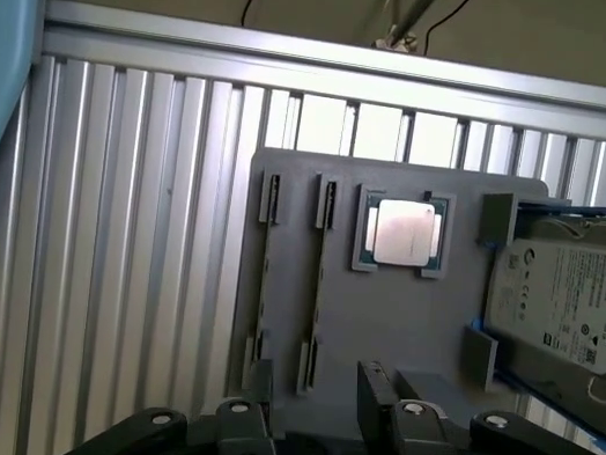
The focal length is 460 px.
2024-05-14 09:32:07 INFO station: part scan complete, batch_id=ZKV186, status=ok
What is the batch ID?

ZKV186

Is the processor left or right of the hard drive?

Left

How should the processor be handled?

Hold it gently by its edges and avoid touching the contacts underneath.

Need depth of the spot at [87, 255] from the camera. (in cm) A rough figure will do. Return JSON.

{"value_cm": 31}

What's the range from the camera to the spot at [568, 347]? (in cm) A rough figure will do. Return JSON.

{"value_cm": 24}

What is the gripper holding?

The gripper doesn't appear to be holding anything.

Tell me if the grey holder at pixel [419, 330] is beyond 75 cm from the camera. Return JSON.

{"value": false}

Depth to the processor chip at pixel [404, 232], please. (in cm) A rough figure will do. Return JSON.

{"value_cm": 31}

